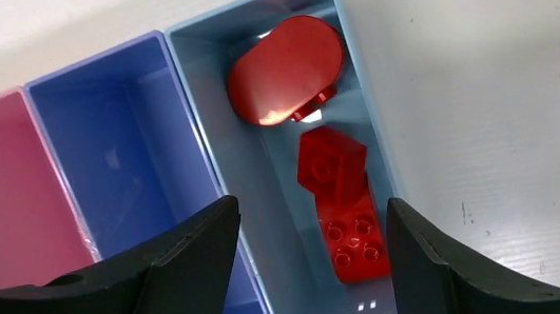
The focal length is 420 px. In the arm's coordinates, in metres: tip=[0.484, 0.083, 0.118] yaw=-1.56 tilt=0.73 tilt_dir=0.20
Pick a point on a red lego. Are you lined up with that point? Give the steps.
Red lego: at (286, 77)
Where the gripper would land, going straight down: (335, 175)
Offset right in the picture ≈ -0.024 m
Offset up in the picture ≈ 0.048 m
Picture right, in the arm's axes = (cos(yaw), sin(yaw)) = (cos(-1.56), sin(-1.56)) = (0.011, -1.000)
Picture up, in the arm's axes = (-sin(yaw), cos(yaw)) = (1.000, 0.011)
Move = offset right × picture right + offset up × picture up = -0.024 × (0.011, -1.000) + 0.048 × (1.000, 0.011) = (0.048, 0.025) m
Target = tip + move = (0.484, 0.083) + (0.048, 0.025) = (0.532, 0.108) m
Distance to move = √(0.048² + 0.025²) = 0.054 m
Lined up (within 0.02 m)? 0.054 ≥ 0.02, so no
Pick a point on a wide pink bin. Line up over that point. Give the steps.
Wide pink bin: at (33, 236)
Where the gripper would land, going straight down: (335, 175)
Offset right in the picture ≈ -0.184 m
Offset up in the picture ≈ -0.045 m
Picture right, in the arm's axes = (cos(yaw), sin(yaw)) = (cos(-1.56), sin(-1.56)) = (0.011, -1.000)
Picture up, in the arm's axes = (-sin(yaw), cos(yaw)) = (1.000, 0.011)
Move = offset right × picture right + offset up × picture up = -0.184 × (0.011, -1.000) + (-0.045) × (1.000, 0.011) = (-0.047, 0.184) m
Target = tip + move = (0.484, 0.083) + (-0.047, 0.184) = (0.437, 0.267) m
Distance to move = √((-0.047)² + 0.184²) = 0.190 m
Already lined up (within 0.02 m)? 0.190 ≥ 0.02, so no
